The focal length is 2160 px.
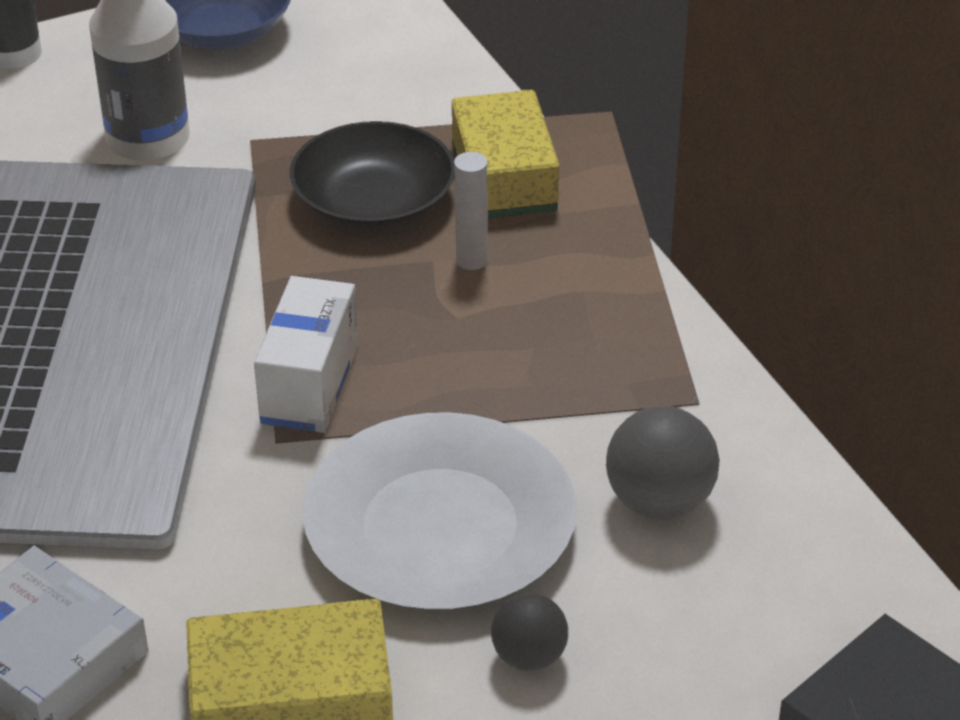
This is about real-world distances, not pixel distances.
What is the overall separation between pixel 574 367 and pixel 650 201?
1.22 metres

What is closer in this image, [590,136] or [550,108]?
[590,136]

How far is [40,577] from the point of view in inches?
47.58

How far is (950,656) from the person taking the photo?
1.20 meters

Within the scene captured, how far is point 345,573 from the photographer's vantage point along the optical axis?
1.23 meters

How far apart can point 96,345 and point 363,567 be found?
0.856ft

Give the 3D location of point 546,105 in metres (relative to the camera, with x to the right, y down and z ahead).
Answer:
(0.084, -0.320, 2.719)

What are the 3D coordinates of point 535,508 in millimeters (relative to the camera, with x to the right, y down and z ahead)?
(33, 88, 1275)

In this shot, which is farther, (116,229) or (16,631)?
(116,229)

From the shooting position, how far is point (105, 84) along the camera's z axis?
151.6cm

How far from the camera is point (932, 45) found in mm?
1648

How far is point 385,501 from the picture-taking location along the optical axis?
4.224 feet

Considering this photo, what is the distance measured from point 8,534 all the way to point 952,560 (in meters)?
0.91

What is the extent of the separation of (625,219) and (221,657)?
48.5 cm

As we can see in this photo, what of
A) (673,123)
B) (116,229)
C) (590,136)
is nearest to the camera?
(116,229)

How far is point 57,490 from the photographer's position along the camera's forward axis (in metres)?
1.28

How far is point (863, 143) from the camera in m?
1.78
